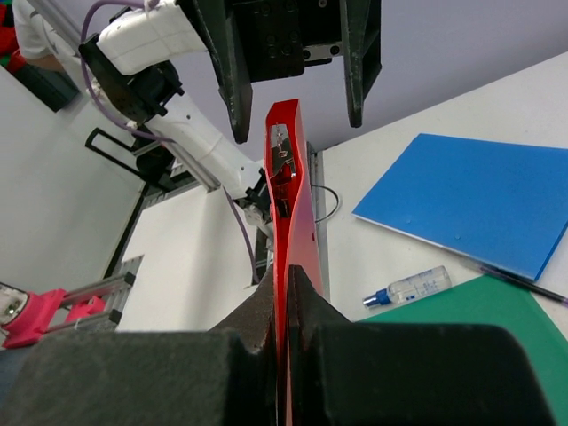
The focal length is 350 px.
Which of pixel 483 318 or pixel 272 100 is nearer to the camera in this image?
pixel 483 318

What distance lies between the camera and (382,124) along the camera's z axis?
2.797 ft

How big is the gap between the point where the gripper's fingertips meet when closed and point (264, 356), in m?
0.106

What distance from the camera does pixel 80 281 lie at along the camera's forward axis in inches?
95.98

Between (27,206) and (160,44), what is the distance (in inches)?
94.18

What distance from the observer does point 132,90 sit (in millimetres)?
472

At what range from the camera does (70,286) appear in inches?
93.07

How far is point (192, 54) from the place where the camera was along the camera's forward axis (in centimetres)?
75.8

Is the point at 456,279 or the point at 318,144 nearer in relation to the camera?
the point at 456,279

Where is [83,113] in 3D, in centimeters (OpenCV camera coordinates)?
(-166.2, -83.1, 280.9)

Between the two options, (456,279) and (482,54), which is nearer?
(456,279)

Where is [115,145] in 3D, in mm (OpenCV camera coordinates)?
(-1367, -557, 2748)

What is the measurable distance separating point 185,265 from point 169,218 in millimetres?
239

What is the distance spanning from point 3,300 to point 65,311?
15.4 cm

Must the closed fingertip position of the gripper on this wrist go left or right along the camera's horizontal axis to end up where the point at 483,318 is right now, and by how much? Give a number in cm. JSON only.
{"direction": "right", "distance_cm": 25.9}

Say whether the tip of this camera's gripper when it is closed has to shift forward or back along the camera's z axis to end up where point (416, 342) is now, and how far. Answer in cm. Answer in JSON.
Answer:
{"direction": "back", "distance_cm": 11.6}

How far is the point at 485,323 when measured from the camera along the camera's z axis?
1.479ft

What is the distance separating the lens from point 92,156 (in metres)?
2.783

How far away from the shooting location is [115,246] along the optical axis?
2774mm

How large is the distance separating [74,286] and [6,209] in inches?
25.25

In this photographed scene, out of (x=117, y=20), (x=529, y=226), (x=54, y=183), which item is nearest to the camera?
(x=117, y=20)

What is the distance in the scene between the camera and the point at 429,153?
68.0 centimetres

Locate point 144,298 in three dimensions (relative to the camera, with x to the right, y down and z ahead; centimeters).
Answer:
(-34.8, 20.1, 83.9)

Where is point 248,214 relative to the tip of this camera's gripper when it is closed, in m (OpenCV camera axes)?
(-0.071, -0.025, 0.486)

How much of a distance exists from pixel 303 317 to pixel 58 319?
1186 mm

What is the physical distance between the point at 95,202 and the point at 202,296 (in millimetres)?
2387

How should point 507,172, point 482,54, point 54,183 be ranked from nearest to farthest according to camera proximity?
point 507,172 < point 482,54 < point 54,183
